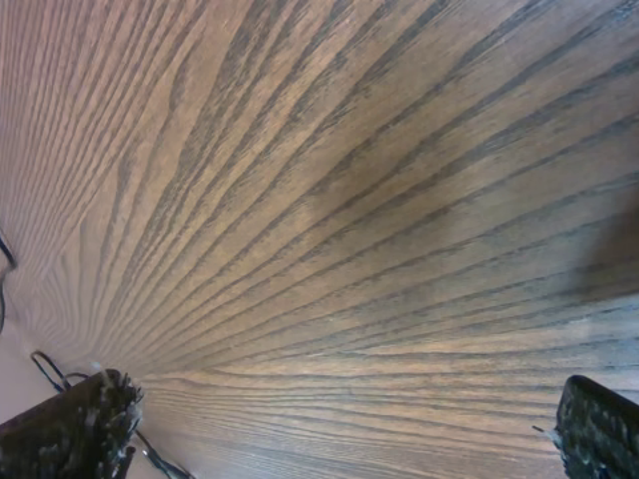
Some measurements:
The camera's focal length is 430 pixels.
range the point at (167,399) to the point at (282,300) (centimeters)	26.9
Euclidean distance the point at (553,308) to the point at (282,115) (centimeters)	9.2
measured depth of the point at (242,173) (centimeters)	15.5
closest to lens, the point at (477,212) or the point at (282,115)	point at (477,212)
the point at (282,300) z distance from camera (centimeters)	18.4
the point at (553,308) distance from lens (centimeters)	10.7
